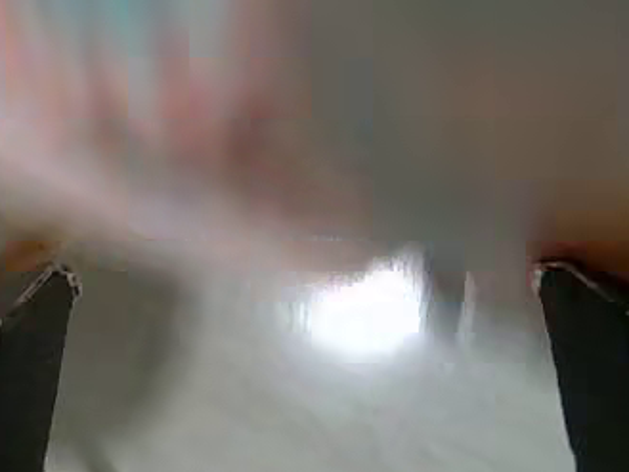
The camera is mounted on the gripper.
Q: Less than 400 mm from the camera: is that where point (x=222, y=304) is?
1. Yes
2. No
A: 2. No
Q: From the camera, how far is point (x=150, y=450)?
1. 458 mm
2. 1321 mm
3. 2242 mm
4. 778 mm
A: 4. 778 mm
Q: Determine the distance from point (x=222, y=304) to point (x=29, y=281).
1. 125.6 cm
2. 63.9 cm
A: 2. 63.9 cm
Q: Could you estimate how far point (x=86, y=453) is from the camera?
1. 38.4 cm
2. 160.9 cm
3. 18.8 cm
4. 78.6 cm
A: 4. 78.6 cm
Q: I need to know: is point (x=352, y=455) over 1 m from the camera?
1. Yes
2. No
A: 2. No
